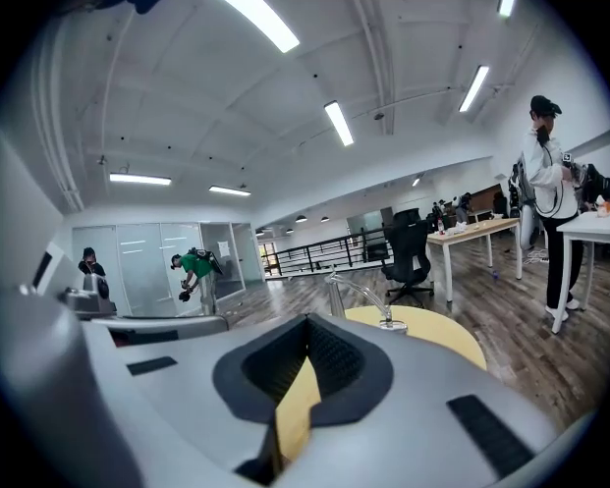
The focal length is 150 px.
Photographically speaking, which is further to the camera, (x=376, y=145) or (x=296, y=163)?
(x=296, y=163)

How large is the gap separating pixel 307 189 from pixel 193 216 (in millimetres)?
3582

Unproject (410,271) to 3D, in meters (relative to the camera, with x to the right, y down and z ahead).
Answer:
(1.190, 0.317, 1.466)

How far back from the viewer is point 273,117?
249.7 centimetres

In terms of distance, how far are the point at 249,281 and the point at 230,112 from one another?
499.5cm

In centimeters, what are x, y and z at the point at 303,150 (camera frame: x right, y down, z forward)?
(-5.5, -266.1, 380.4)

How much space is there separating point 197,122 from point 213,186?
151.2 cm

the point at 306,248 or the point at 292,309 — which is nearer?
the point at 292,309

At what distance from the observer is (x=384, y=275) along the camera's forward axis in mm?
2929

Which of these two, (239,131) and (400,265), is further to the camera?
(239,131)

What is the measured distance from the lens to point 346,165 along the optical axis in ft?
12.44

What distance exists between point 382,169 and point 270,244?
15.758 ft

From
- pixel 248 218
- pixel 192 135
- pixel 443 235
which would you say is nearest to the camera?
pixel 443 235

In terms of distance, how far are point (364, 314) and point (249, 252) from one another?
5.37 meters

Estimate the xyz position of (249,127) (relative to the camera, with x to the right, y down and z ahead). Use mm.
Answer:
(-1224, -2546, 2610)

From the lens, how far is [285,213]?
4985 millimetres

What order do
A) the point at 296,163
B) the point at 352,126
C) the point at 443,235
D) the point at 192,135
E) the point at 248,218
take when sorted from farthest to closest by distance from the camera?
the point at 248,218, the point at 296,163, the point at 352,126, the point at 192,135, the point at 443,235

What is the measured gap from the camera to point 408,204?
561.6cm

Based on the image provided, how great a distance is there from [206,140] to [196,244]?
276.0cm

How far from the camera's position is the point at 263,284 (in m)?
5.01

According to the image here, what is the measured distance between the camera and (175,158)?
262.8cm

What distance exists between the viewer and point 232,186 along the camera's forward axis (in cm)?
473.0

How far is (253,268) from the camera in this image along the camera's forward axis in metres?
5.41
